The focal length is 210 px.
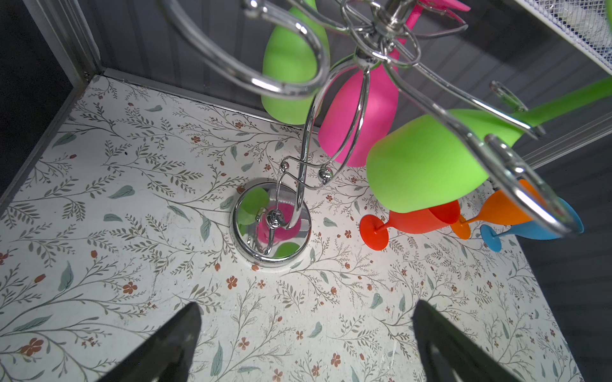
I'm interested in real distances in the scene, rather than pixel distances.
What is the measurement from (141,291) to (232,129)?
0.306 metres

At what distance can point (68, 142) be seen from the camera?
330mm

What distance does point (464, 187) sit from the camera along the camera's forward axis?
16.8cm

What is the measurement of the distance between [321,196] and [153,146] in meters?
0.324

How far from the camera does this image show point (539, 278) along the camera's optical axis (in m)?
0.644

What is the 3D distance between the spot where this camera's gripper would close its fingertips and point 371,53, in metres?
0.147

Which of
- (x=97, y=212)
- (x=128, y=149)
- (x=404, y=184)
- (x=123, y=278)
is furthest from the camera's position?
(x=128, y=149)

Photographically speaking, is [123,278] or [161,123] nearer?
[123,278]

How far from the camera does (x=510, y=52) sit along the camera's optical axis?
42.6 centimetres

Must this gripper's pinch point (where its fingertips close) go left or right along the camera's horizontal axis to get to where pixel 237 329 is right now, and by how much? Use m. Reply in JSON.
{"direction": "left", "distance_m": 0.098}

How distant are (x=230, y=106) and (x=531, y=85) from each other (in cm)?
68.2

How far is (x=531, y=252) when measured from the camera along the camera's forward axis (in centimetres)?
66.9

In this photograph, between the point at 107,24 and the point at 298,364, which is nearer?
the point at 298,364

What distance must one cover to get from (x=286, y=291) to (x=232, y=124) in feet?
1.087

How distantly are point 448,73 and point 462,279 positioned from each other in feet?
1.444

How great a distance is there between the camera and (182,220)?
34.2 centimetres

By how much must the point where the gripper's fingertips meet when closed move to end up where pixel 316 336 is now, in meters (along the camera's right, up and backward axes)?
(0.016, -0.164, -0.246)

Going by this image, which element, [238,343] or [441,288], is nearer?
[238,343]

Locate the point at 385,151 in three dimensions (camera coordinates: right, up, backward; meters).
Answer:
(0.074, 0.035, -0.200)

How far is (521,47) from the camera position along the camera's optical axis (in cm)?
41.8

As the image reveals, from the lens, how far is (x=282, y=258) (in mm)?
358

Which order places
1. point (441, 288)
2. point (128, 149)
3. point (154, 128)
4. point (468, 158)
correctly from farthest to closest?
point (441, 288) → point (154, 128) → point (128, 149) → point (468, 158)

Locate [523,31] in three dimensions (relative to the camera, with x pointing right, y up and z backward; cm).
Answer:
(39.8, 27.6, -39.4)

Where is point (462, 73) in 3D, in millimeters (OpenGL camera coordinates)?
(336, 238, -460)

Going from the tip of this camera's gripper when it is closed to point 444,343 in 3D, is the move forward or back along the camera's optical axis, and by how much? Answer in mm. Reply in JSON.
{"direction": "back", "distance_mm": 21}

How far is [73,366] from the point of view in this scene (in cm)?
23.8

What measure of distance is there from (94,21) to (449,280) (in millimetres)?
842
